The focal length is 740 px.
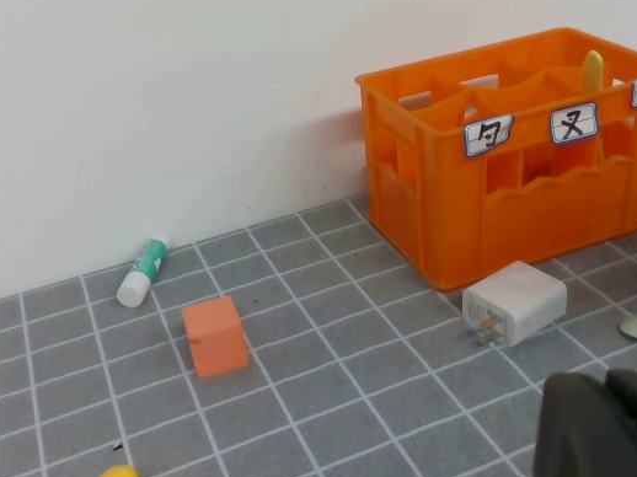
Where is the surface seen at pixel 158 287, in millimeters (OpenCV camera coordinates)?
(-132, 40, 610)

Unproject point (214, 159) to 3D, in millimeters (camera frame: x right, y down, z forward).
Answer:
(-89, -68, 637)

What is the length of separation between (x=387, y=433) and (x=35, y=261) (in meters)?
0.34

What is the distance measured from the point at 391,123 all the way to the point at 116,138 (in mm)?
221

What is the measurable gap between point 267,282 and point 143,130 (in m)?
0.16

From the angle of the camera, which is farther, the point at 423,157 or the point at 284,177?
the point at 284,177

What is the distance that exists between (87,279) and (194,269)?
0.303 ft

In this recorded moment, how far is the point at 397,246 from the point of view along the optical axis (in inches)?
24.13

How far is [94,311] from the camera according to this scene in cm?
59.1

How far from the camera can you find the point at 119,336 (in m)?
0.56

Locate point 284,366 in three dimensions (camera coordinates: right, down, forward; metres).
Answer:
(-0.023, 0.088, 0.510)

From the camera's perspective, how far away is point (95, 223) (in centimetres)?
62.4

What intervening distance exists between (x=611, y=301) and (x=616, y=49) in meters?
0.21

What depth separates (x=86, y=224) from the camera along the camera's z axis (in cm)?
62.2

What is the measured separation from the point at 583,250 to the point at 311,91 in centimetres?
25.9

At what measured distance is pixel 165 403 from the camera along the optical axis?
1.612 feet

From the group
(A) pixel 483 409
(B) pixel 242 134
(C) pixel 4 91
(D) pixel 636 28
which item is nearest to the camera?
(A) pixel 483 409

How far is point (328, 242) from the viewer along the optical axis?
640 millimetres

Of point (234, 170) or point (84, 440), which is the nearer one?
point (84, 440)

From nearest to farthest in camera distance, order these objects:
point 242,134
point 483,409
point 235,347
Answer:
point 483,409 < point 235,347 < point 242,134

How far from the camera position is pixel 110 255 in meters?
0.64

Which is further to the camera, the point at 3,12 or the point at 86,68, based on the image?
the point at 86,68

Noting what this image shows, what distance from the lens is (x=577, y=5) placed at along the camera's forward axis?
2.300ft
